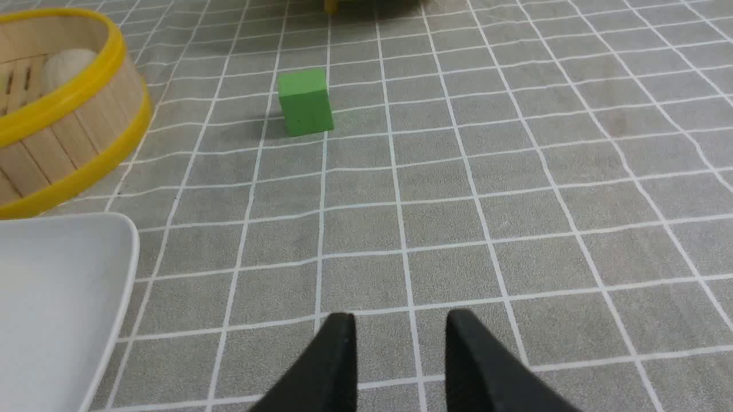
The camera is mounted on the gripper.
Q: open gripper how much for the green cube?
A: Roughly 3.6 cm.
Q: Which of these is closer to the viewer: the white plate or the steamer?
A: I'd say the white plate.
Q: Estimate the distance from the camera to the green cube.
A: 38.5 cm, roughly.
